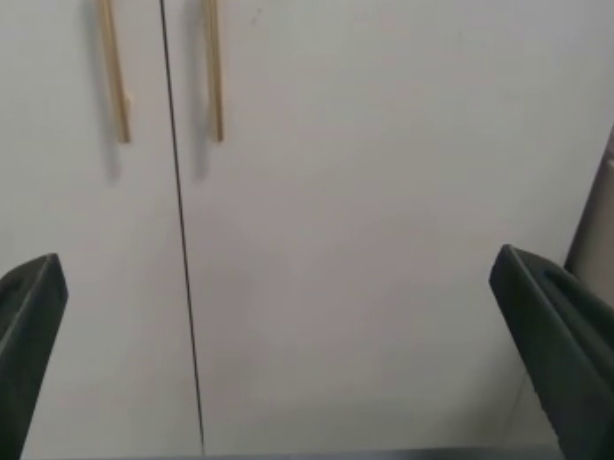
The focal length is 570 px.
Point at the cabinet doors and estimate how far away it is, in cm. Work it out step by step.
Pixel: (383, 183)
Opposite edges: (183, 211), (581, 211)
Apparent span = 581 − 183 = 398 px
Physical span ≈ 38.9 cm
Distance from the camera = focal length × physical span / apparent span = 570 × 38.9 / 398 = 55.7 cm
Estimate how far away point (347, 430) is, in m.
0.73
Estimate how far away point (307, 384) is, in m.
0.68
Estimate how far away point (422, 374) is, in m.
0.68
